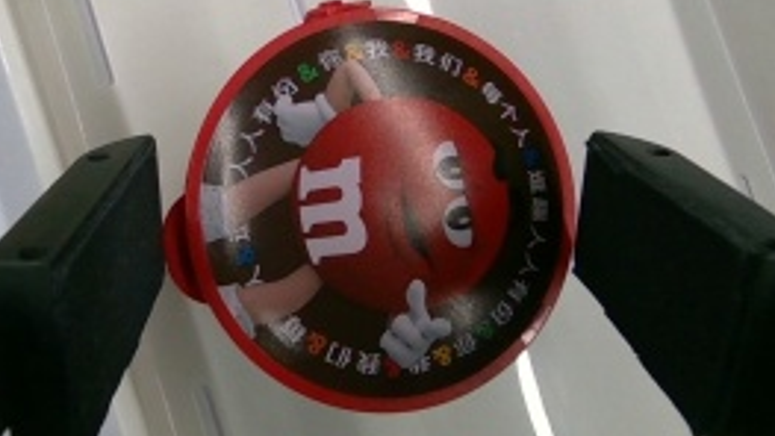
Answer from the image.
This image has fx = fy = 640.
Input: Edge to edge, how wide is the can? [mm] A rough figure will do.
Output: 55
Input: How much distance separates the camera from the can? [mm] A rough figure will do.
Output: 92
